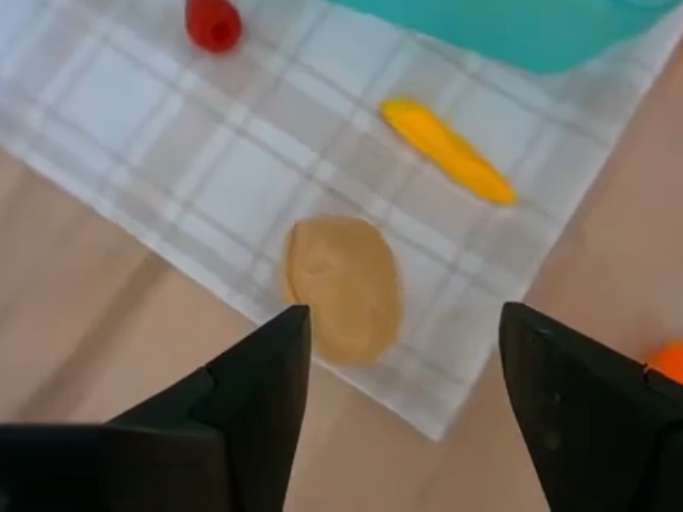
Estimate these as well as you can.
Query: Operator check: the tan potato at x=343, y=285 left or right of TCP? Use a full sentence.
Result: The tan potato at x=343, y=285 is positioned to the gripper's left.
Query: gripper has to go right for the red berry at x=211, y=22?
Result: No.
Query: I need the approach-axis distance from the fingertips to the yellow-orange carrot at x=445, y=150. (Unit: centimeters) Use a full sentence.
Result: The axial distance from the jaws to the yellow-orange carrot at x=445, y=150 is 10.8 cm.
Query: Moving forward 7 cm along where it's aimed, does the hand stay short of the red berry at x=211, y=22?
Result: Yes.
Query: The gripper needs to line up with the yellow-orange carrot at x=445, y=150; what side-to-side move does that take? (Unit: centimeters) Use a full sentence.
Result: The left-right offset of the yellow-orange carrot at x=445, y=150 with respect to the end effector is 2.9 cm right.
